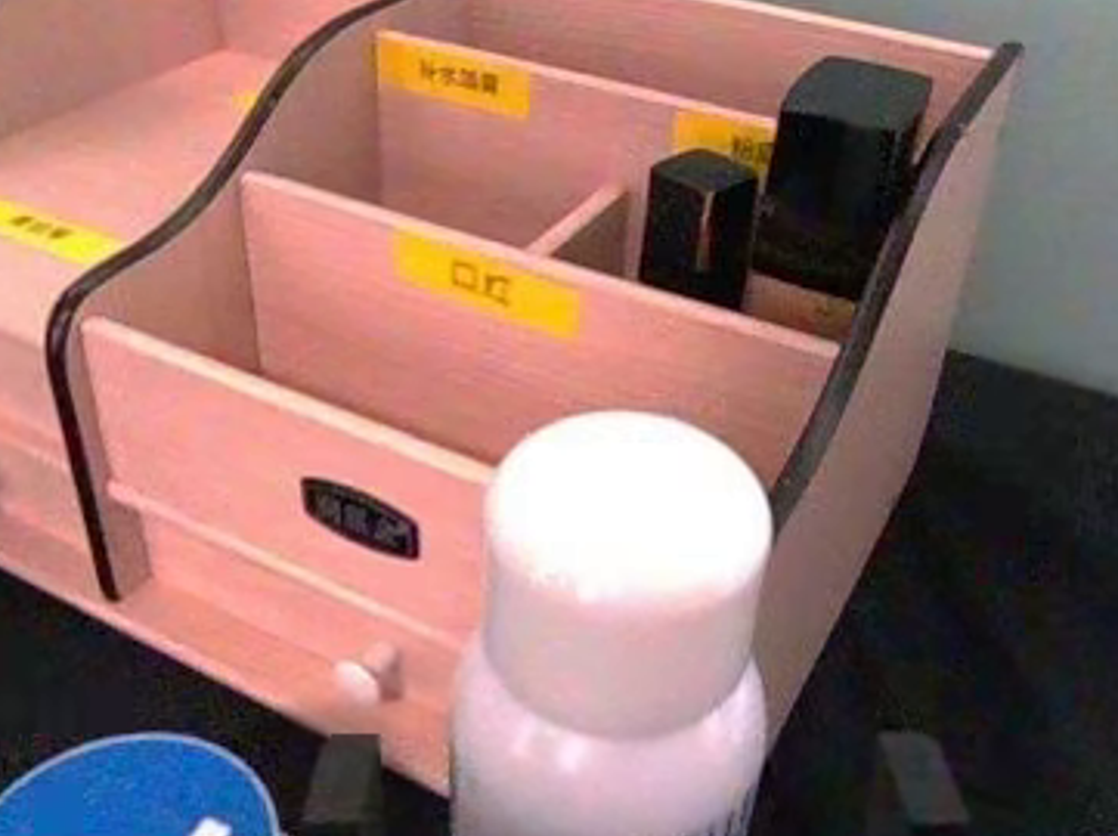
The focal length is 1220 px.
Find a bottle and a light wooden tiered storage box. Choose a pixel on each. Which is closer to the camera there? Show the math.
Bottle: pixel (611, 698), depth ≈ 14.3 cm
Light wooden tiered storage box: pixel (246, 202), depth ≈ 31.1 cm
Comparison: 14.3 < 31.1
Closer to the camera: bottle
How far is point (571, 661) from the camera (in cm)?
14.1
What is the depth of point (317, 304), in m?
0.316
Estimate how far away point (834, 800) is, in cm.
28.6
